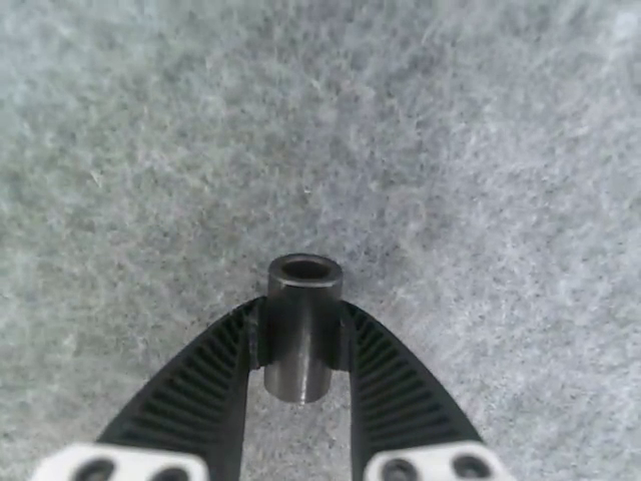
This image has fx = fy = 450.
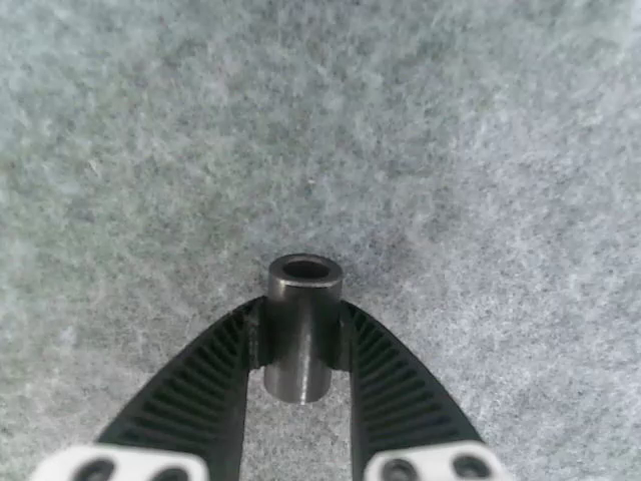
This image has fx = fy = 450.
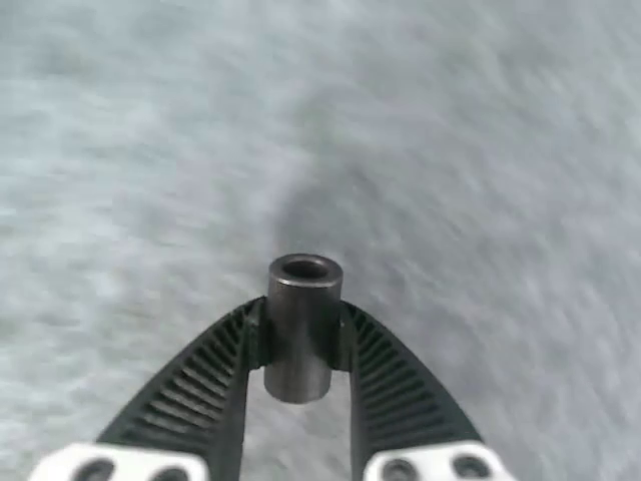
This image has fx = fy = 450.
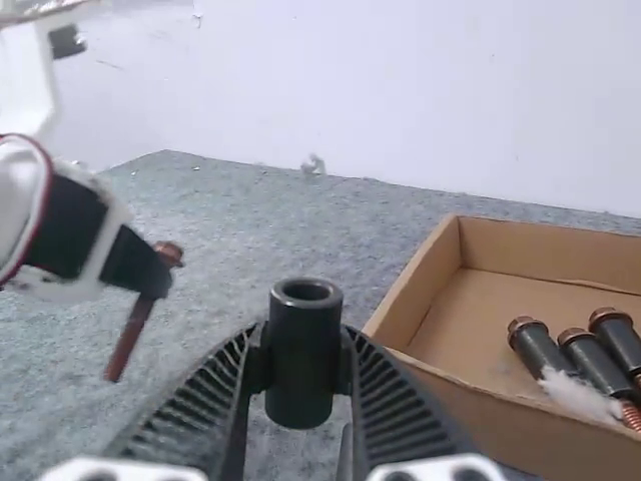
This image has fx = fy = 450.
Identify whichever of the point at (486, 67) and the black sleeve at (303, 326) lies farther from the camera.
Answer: point at (486, 67)
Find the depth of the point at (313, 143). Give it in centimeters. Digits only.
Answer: 53.7
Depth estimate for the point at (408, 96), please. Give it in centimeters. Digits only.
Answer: 44.8
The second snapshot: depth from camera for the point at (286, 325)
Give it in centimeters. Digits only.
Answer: 11.1
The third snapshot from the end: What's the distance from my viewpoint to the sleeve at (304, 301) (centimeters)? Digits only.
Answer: 10.8
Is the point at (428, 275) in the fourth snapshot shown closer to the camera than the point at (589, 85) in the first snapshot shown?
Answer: Nope.
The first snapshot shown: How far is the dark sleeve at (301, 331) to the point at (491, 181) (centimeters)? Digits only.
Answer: 6.7
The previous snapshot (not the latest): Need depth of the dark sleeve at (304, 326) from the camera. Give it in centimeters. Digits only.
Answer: 11.1
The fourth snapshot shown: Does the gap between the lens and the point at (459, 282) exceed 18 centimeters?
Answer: Yep.
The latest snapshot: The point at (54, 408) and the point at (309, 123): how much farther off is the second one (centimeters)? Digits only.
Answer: 29.6
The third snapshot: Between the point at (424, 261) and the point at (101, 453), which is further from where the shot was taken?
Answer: point at (424, 261)
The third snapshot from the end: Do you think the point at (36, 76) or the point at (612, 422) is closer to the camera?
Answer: point at (36, 76)
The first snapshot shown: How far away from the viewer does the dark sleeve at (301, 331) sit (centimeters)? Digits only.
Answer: 11.0
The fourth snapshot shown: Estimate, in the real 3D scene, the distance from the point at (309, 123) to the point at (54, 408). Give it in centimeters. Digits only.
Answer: 38.9
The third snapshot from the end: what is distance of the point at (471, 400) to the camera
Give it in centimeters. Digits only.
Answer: 14.2
